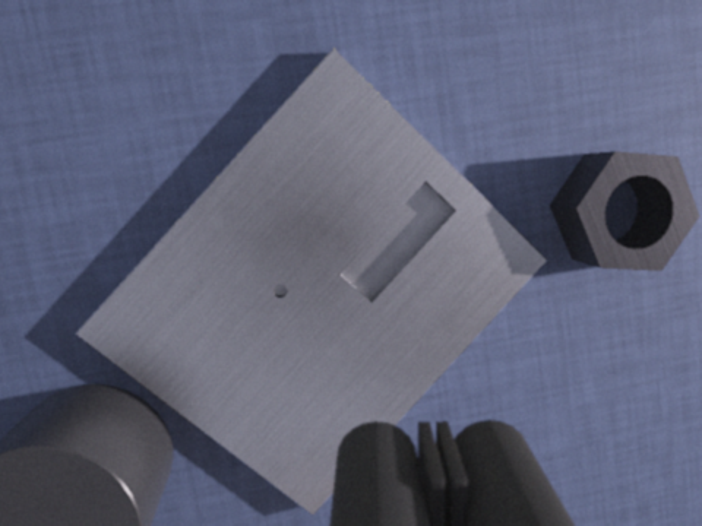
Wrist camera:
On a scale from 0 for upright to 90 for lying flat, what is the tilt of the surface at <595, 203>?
90 deg
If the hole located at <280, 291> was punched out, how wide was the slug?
0.5 cm
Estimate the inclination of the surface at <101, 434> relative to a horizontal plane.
90 deg
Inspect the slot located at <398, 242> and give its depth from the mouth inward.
0.6 cm
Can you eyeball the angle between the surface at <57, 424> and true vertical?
0 deg
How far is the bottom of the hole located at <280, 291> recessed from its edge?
0.5 cm
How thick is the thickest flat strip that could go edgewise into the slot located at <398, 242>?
1.5 cm
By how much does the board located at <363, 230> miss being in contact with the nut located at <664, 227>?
1.1 cm
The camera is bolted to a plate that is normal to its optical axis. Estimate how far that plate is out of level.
11 deg
